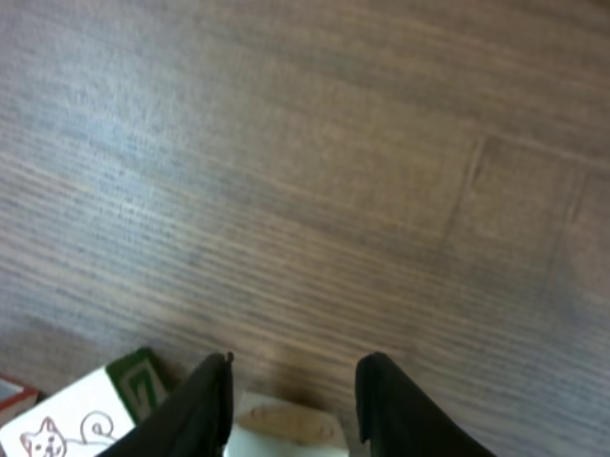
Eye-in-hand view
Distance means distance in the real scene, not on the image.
Going straight from the spot at pixel (169,90) to the spot at pixel (585,215) covers 14.8 cm.
The spot at pixel (435,286) is at a depth of 13.6 cm.
Out of the spot at pixel (98,424) and the spot at pixel (95,258), the one further from the camera is the spot at pixel (95,258).
Measured from the camera, the spot at pixel (550,92) is 14.5 cm away.
The z-distance from the camera to the spot at pixel (169,90) is 14.0 cm.
The camera sees the spot at pixel (463,136) at a depth of 14.2 cm.
Seen from the camera, the spot at pixel (585,215) lies at a depth of 14.1 cm.
